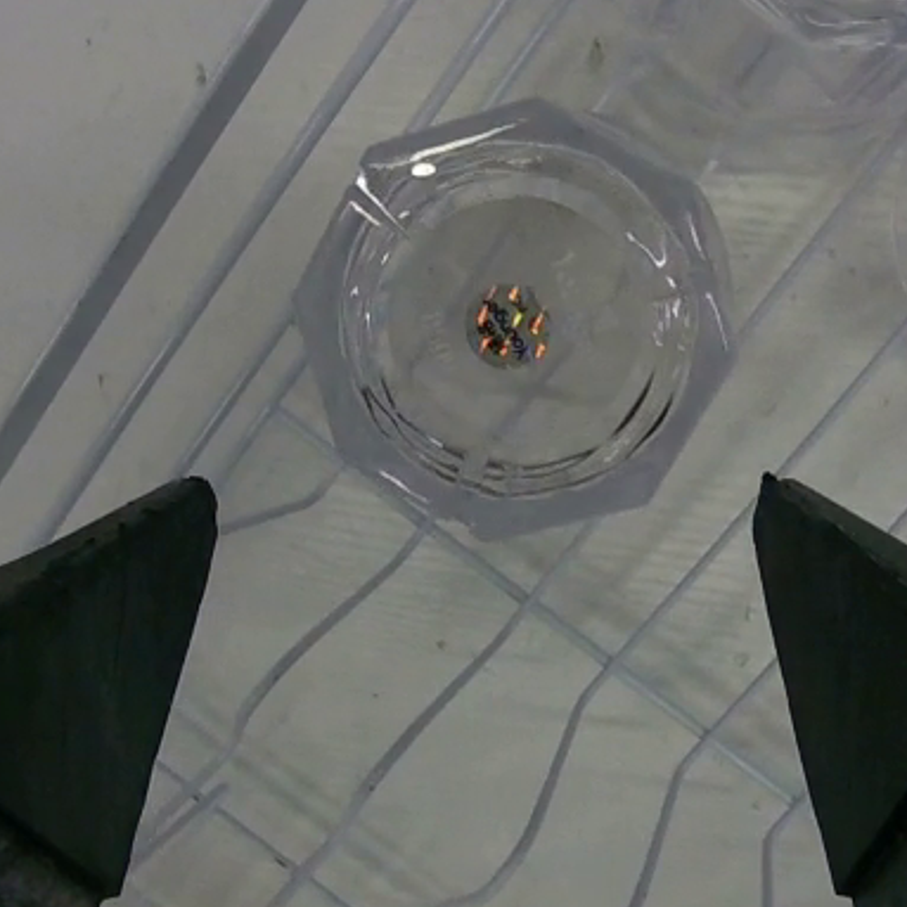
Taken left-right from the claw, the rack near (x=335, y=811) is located 5.0cm to the left.
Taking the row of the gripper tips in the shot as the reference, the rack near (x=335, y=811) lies below it.
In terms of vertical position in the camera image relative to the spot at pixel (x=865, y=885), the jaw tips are further up.
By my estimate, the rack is 28.1cm from the camera.
